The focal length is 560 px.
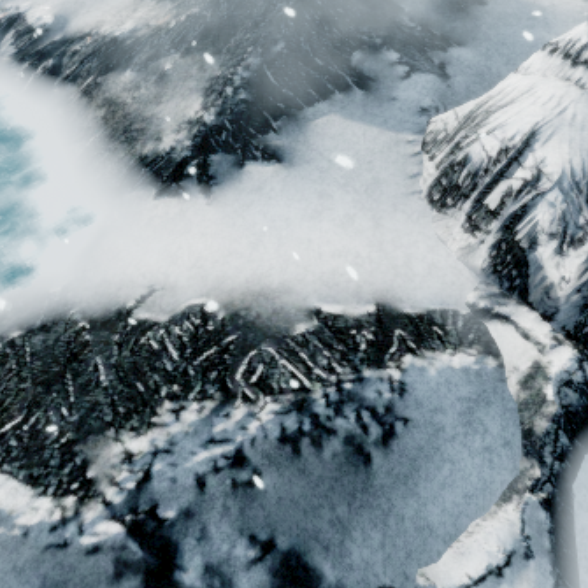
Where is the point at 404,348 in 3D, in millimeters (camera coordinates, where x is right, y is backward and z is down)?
(659, -3810, 320)

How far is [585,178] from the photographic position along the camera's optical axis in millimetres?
4085

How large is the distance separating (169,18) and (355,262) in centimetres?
375

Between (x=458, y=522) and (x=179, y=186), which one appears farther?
(x=179, y=186)

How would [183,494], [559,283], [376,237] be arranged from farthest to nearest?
1. [376,237]
2. [559,283]
3. [183,494]

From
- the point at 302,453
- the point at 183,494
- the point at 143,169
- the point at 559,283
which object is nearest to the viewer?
the point at 183,494

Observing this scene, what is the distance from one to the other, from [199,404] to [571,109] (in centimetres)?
332

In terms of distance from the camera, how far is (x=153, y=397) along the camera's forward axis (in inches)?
129

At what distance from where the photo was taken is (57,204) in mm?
4871

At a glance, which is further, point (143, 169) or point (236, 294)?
point (143, 169)

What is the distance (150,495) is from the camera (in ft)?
9.50

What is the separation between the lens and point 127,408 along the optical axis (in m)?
3.20

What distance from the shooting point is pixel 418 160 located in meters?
5.01

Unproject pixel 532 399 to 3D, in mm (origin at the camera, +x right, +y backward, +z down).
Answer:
(1324, -3648, 576)

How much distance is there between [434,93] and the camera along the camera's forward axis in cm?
546

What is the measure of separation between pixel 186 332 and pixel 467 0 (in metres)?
5.11

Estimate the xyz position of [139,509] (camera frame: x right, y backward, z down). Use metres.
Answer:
(-0.79, -2.84, 1.07)

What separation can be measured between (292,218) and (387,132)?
131cm

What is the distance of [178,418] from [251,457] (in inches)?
18.0

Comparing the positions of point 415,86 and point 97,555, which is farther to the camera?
point 415,86

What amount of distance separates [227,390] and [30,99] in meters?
4.47

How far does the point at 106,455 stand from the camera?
2.99 m

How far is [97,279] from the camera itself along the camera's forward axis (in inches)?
167
